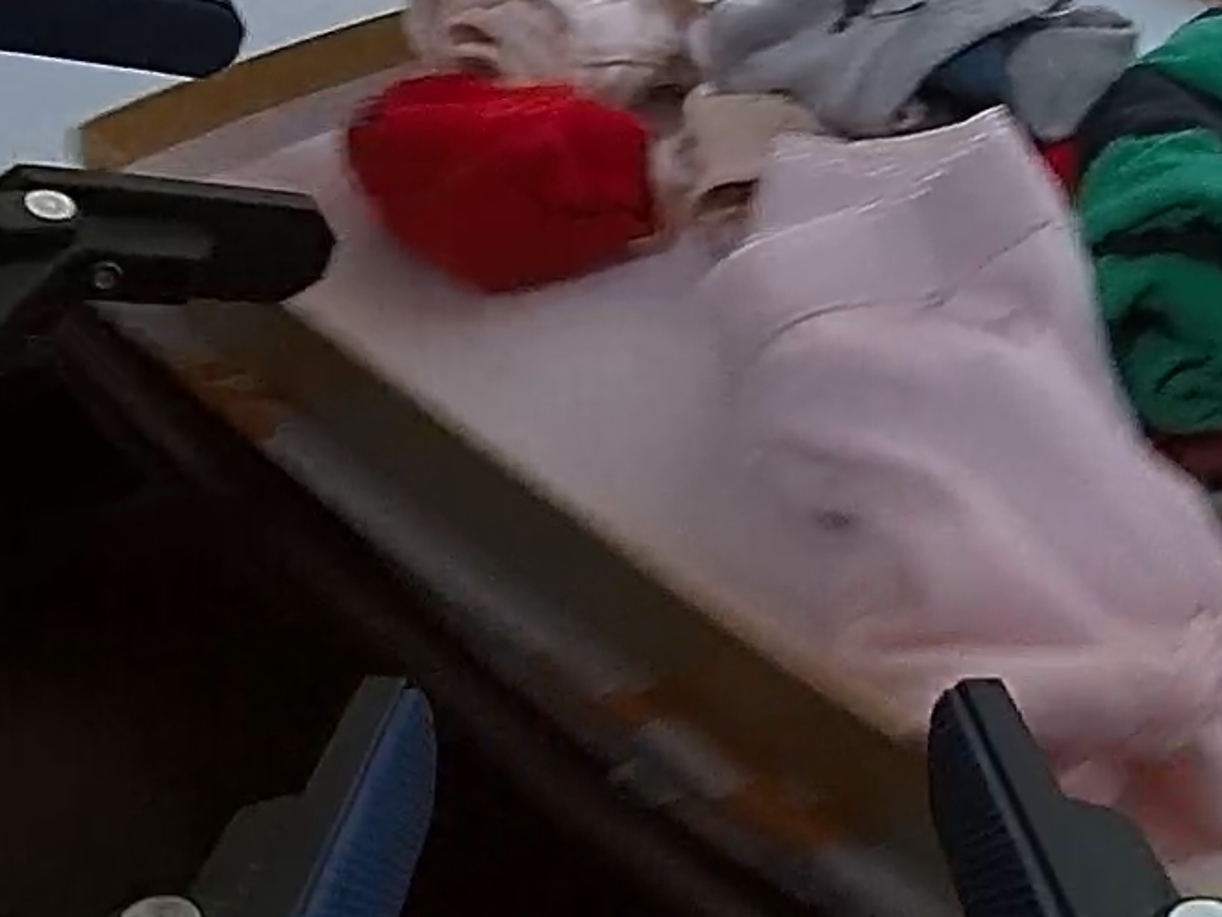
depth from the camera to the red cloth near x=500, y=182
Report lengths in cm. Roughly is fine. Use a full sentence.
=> The red cloth near x=500, y=182 sits 26 cm from the camera.
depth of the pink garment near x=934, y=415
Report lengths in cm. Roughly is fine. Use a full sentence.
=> The pink garment near x=934, y=415 sits 19 cm from the camera.
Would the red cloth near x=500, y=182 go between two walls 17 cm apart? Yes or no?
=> yes
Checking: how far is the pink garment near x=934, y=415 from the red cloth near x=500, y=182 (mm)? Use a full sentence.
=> A straight line from the pink garment near x=934, y=415 to the red cloth near x=500, y=182 would be 120 mm long.
